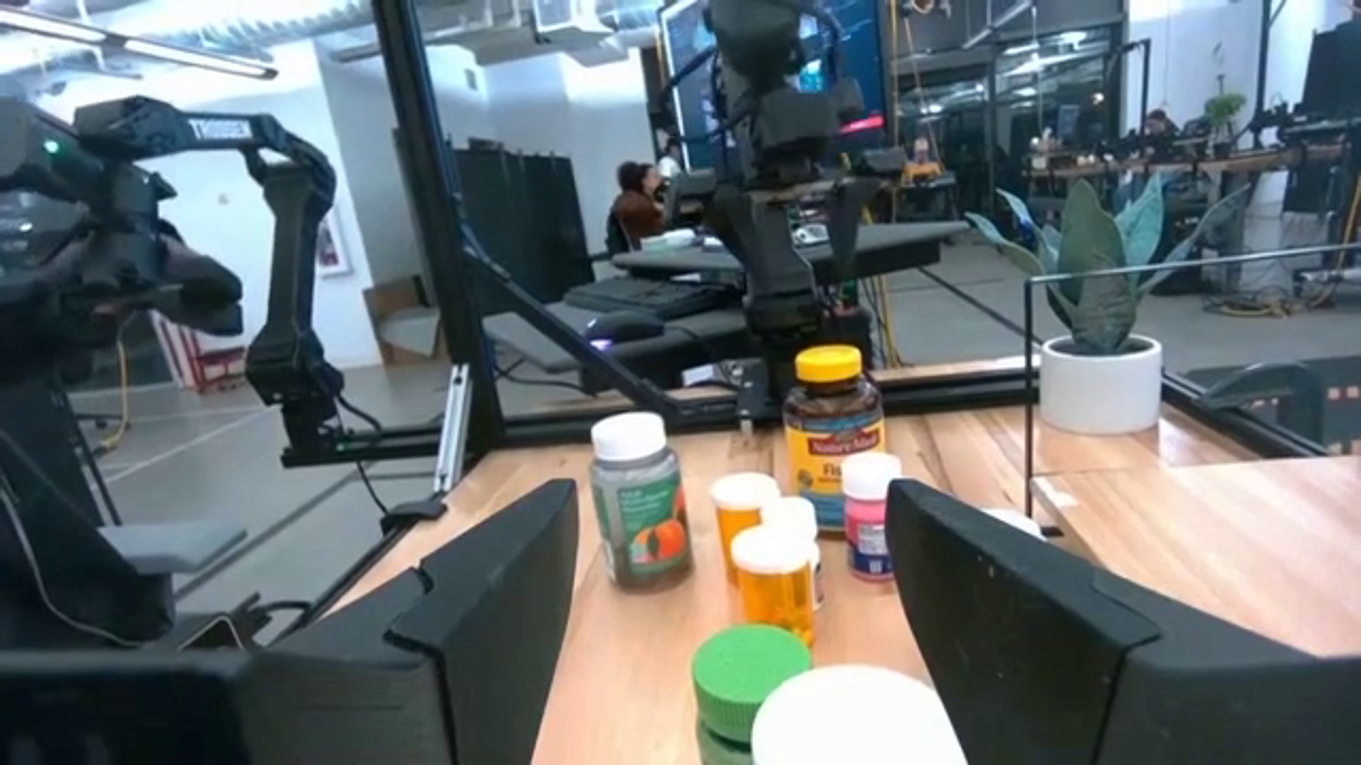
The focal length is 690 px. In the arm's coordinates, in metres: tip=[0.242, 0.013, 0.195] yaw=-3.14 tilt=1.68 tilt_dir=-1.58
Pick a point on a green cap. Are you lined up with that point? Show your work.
Green cap: pixel (753, 655)
Going straight down, the gripper lands: below the picture
Error right in the picture ≈ 0.002 m
Error up in the picture ≈ 0.124 m
Picture right, in the arm's axes = (cos(yaw), sin(yaw)) = (cos(-3.14), sin(-3.14)) = (-1.000, -0.002)
Picture up, in the arm's axes = (-sin(yaw), cos(yaw)) = (0.002, -1.000)
Move = error right × picture right + error up × picture up = 0.002 × (-1.000, -0.002) + 0.124 × (0.002, -1.000) = (-0.002, -0.124) m
Target = tip + move = (0.242, 0.013) + (-0.002, -0.124) = (0.240, -0.111) m
Distance to move = √((-0.002)² + (-0.124)²) = 0.124 m
Lined up (within 0.02 m)? 0.124 ≥ 0.02, so no
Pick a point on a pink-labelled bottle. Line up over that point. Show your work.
Pink-labelled bottle: pixel (872, 470)
Going straight down, the gripper lands: below the picture
Error right in the picture ≈ 0.095 m
Error up in the picture ≈ 0.314 m
Picture right, in the arm's axes = (cos(yaw), sin(yaw)) = (cos(-3.14), sin(-3.14)) = (-1.000, -0.002)
Picture up, in the arm's axes = (-sin(yaw), cos(yaw)) = (0.002, -1.000)
Move = error right × picture right + error up × picture up = 0.095 × (-1.000, -0.002) + 0.314 × (0.002, -1.000) = (-0.094, -0.314) m
Target = tip + move = (0.242, 0.013) + (-0.094, -0.314) = (0.148, -0.301) m
Distance to move = √((-0.094)² + (-0.314)²) = 0.328 m
Lined up before the move (within 0.02 m)? 0.328 ≥ 0.02, so no
